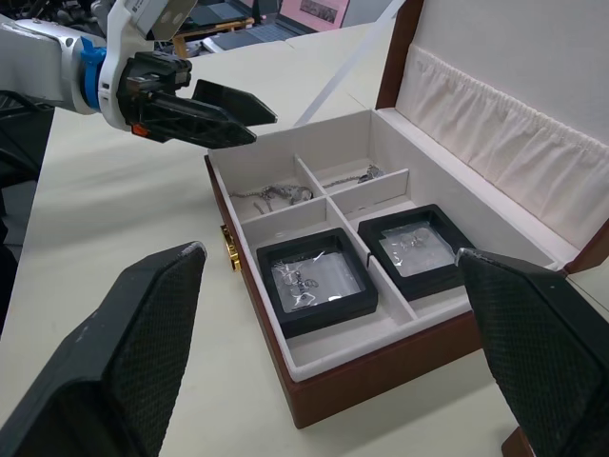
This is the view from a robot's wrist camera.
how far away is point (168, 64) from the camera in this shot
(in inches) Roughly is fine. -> 11
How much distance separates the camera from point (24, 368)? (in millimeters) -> 250
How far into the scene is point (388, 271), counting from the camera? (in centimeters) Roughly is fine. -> 26
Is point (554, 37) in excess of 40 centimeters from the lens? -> no
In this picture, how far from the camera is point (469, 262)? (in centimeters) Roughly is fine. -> 9
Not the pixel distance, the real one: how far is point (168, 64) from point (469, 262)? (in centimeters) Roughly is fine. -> 27
